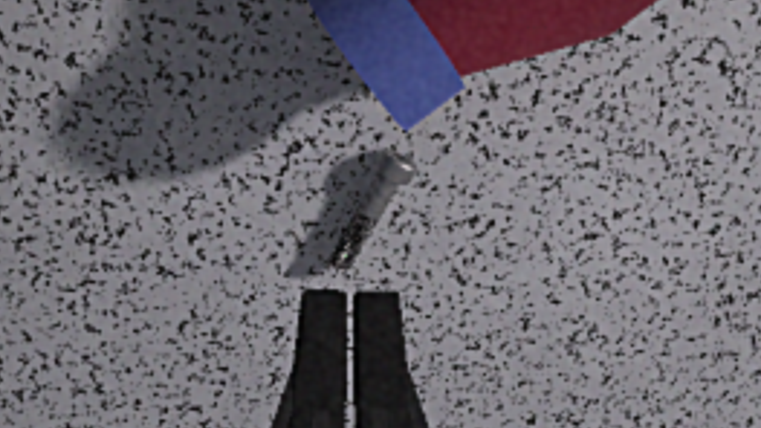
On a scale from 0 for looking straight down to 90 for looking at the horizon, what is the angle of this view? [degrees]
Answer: 26 degrees
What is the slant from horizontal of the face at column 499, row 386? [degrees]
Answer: 0 degrees
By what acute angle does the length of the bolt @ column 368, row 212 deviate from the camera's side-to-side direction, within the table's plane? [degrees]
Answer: 61 degrees
